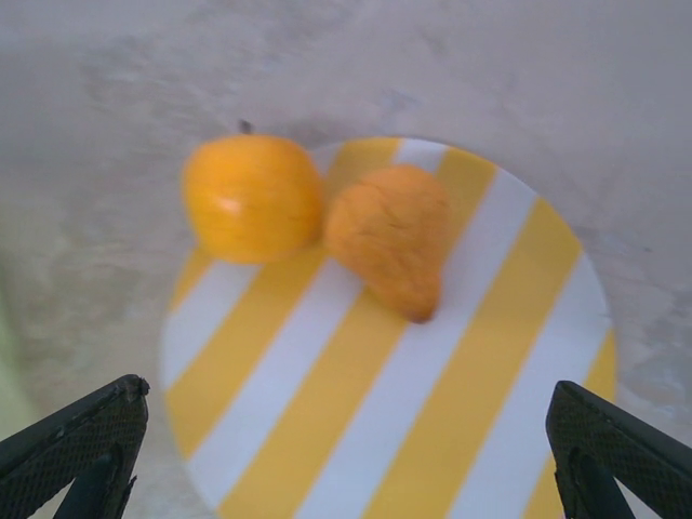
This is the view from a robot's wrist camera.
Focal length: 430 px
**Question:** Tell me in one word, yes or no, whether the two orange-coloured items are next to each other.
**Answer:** Yes

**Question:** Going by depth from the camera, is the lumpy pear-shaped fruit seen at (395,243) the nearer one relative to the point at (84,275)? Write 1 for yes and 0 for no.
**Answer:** 1

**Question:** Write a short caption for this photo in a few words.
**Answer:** Two orange fruit-like items on a striped plate

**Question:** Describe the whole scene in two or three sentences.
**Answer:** A round plate with yellow and white stripes sits on a mottled grey surface. Near its upper left edge are two orange-coloured, fruit-like items, one round and smooth with a dark stem, the other lumpy and tapering to a point. The dark tips of a gripper show at the lower left and right, and the view is slightly blurry.

